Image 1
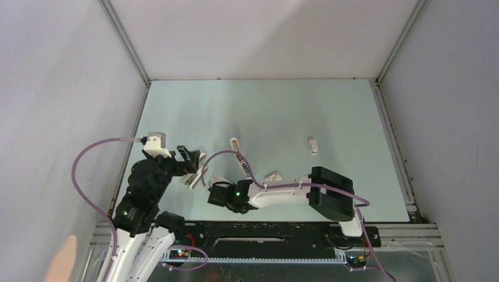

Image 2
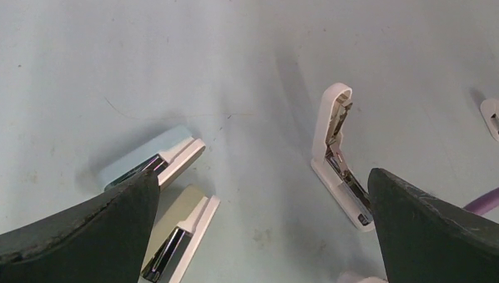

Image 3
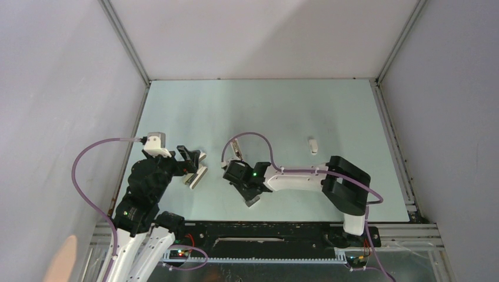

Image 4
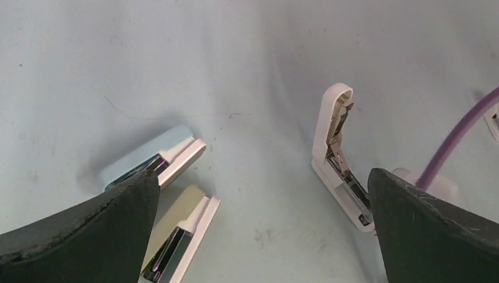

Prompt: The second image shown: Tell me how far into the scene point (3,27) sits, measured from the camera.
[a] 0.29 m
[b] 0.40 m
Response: [b] 0.40 m

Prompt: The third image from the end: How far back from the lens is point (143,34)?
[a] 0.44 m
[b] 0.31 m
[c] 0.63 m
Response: [a] 0.44 m

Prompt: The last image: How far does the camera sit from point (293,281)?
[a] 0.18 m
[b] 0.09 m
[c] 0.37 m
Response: [c] 0.37 m

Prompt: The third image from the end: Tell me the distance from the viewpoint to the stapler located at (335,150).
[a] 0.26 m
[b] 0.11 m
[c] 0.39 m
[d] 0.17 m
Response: [c] 0.39 m

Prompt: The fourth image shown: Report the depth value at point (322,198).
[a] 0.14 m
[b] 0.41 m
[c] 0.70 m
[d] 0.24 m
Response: [b] 0.41 m

